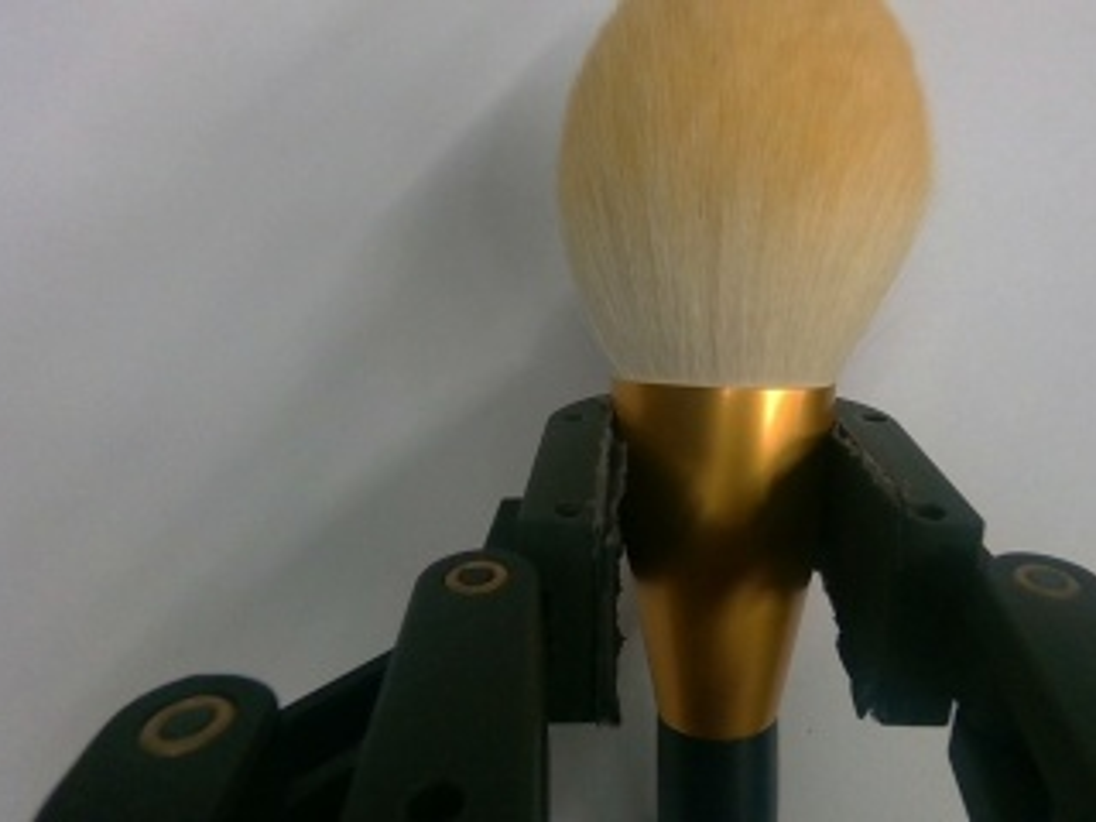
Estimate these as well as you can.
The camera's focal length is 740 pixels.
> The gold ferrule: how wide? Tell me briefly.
The gold ferrule has a width of 2.1 cm.
